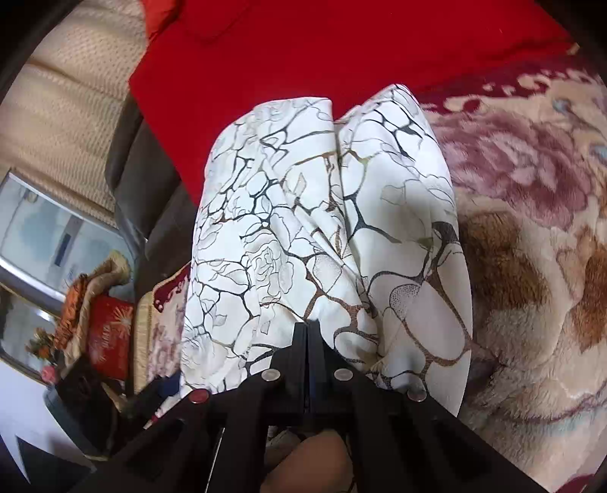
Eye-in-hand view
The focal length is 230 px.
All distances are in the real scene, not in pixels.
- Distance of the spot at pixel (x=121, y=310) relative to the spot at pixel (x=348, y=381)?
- 88.7 cm
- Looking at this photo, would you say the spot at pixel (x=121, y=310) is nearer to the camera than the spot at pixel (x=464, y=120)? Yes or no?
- No
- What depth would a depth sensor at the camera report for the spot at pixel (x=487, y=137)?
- 11.4 cm
